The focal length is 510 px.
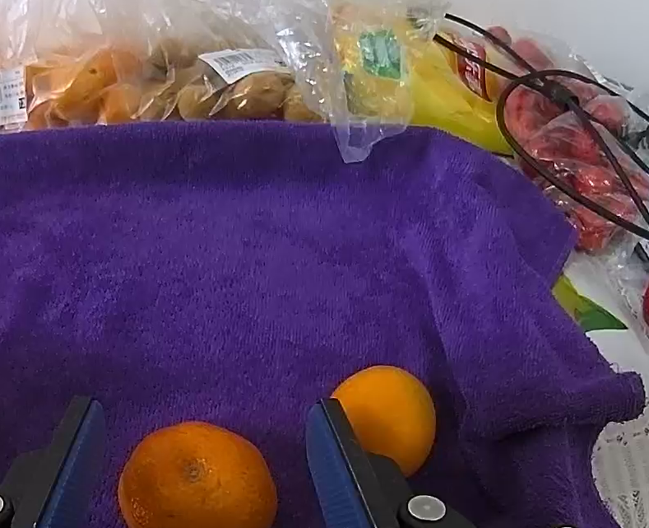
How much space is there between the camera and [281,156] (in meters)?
0.235

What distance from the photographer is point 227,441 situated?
0.398 feet

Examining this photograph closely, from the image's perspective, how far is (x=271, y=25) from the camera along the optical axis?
21.4 cm

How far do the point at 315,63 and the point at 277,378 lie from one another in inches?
5.05

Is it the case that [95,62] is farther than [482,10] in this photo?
No

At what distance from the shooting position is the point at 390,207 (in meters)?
0.233

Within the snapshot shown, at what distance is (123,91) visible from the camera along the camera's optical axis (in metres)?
0.276

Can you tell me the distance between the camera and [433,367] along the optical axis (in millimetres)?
177

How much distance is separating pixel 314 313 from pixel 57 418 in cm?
10.2

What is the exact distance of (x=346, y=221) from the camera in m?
0.232

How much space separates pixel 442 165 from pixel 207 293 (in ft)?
0.386

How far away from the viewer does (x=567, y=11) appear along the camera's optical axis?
1.185 ft

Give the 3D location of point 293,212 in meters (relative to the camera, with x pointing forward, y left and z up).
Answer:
(0.234, 0.014, 0.023)

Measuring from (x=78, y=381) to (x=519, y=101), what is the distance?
0.265 metres

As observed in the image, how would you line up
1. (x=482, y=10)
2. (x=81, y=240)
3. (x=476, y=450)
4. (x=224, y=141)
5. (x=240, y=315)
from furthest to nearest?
(x=482, y=10), (x=224, y=141), (x=81, y=240), (x=240, y=315), (x=476, y=450)

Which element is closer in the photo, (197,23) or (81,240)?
(81,240)

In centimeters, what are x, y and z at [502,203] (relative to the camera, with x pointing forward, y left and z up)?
(21.5, -8.0, 2.7)

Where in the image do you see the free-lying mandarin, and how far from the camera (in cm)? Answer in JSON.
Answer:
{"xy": [197, 495], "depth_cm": 10.9}
